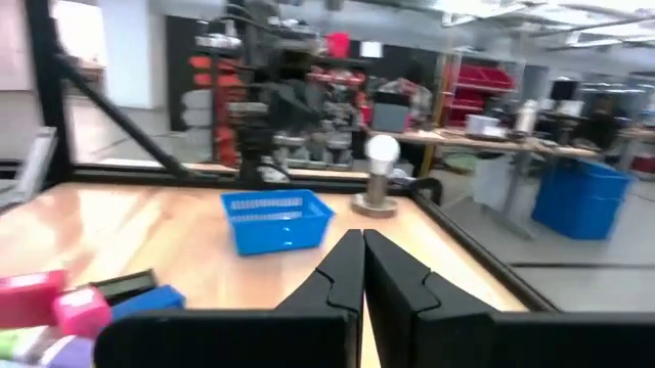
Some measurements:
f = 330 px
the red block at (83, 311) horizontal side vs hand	left
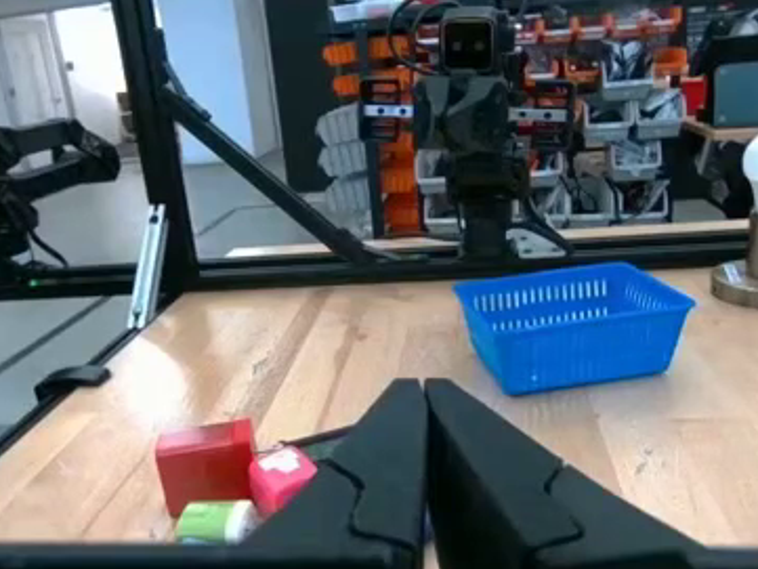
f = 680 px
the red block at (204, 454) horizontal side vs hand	left
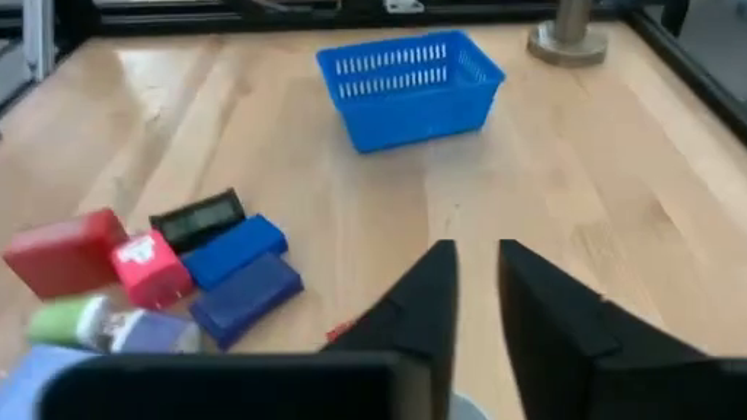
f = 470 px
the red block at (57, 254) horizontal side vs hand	left
